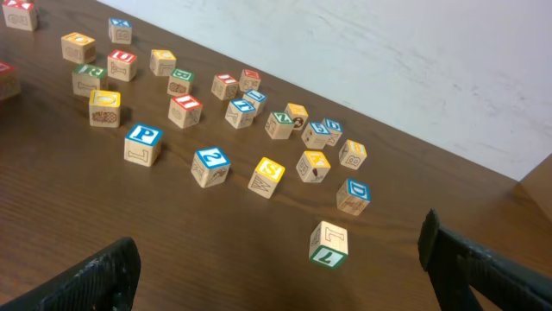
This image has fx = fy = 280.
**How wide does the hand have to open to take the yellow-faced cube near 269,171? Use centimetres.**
2.8

